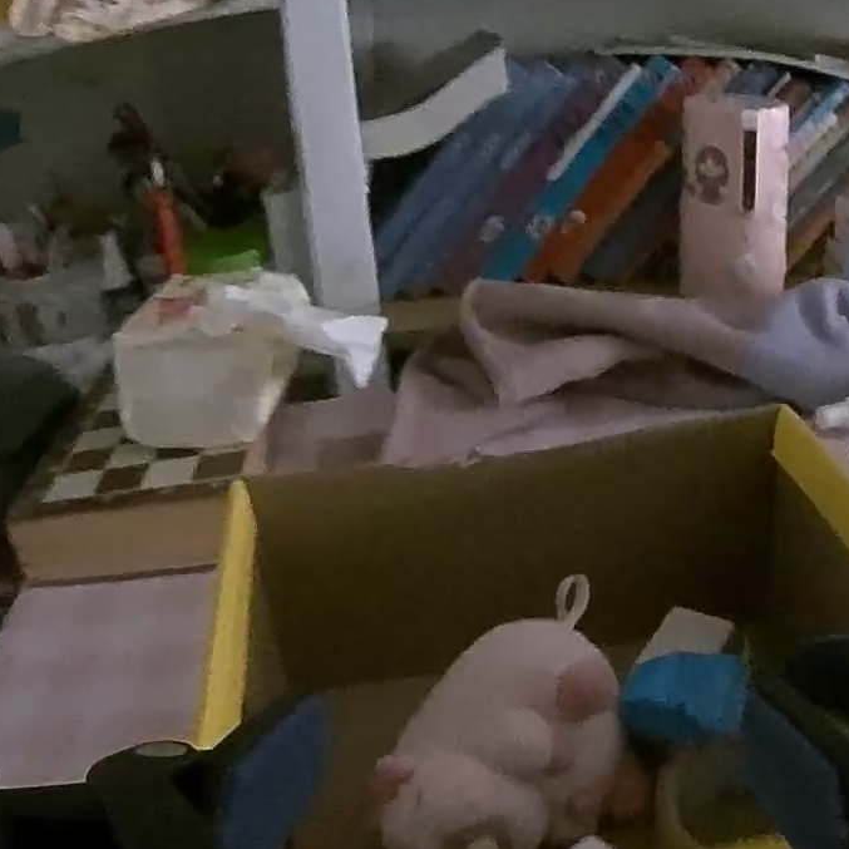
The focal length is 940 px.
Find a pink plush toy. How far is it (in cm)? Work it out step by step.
Position in the image: (498, 766)
Opposite edges: (379, 831), (619, 683)
Size in the image = sqrt((619 - 379)**2 + (831 - 683)**2) = 282 px
True size ~ 10.0 cm
Depth = focal length * true size / size in the image = 940 * 10.0 / 282 = 33.3 cm
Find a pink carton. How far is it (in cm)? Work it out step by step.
Position in the image: (736, 196)
Opposite edges: (680, 198), (788, 201)
Size in the image = sqrt((788 - 680)**2 + (201 - 198)**2) = 108 px
True size ~ 8.3 cm
Depth = focal length * true size / size in the image = 940 * 8.3 / 108 = 72.2 cm
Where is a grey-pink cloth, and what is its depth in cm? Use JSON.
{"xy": [724, 353], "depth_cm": 62.2}
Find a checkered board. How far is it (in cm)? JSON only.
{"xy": [159, 472], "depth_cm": 51.5}
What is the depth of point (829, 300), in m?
0.648
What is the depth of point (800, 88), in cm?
71.3
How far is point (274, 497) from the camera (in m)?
0.370
